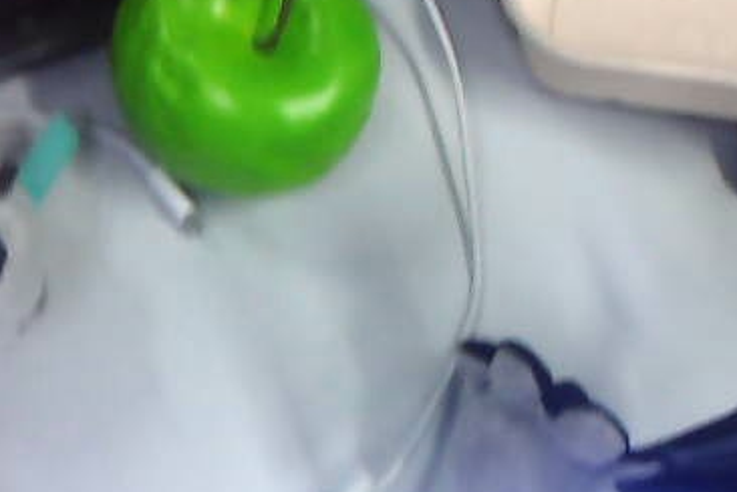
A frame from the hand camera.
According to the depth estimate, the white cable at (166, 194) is 30.4 centimetres from the camera.
